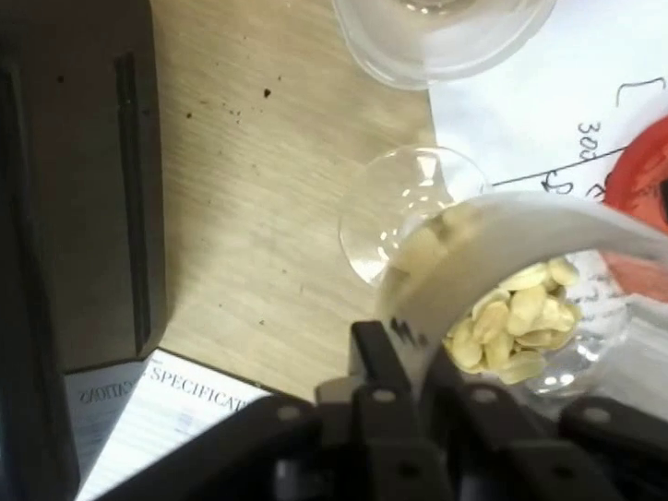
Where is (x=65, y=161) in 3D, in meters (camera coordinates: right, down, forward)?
(-0.104, -0.035, 0.256)

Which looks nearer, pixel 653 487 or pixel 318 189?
pixel 653 487

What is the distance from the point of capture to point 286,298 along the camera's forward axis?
1.376ft

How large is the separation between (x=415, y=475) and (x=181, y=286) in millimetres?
342

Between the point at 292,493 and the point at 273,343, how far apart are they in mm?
316

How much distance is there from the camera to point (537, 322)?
197 mm

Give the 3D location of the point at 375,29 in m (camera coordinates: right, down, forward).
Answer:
(0.018, -0.099, 0.311)

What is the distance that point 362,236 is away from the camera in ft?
1.309

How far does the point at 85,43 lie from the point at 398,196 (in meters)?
0.187

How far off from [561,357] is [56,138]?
0.623 ft

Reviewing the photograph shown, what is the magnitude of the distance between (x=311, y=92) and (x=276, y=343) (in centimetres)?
16.1

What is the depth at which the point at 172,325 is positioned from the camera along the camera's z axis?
43.2 cm

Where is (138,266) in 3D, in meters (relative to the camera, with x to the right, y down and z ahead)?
(-0.105, 0.008, 0.358)

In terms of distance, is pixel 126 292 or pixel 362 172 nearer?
pixel 126 292

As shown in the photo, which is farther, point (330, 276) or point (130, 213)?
point (330, 276)

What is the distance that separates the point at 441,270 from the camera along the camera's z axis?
17.0 cm

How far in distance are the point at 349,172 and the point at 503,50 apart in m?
0.118

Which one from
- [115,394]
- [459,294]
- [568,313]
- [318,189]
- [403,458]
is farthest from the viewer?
[318,189]

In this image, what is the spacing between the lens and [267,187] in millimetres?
390

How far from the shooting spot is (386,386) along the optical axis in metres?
0.131

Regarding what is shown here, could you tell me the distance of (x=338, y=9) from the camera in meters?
0.293

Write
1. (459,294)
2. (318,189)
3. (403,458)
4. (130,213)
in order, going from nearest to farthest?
(403,458)
(459,294)
(130,213)
(318,189)

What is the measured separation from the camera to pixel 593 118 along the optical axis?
36.3 cm
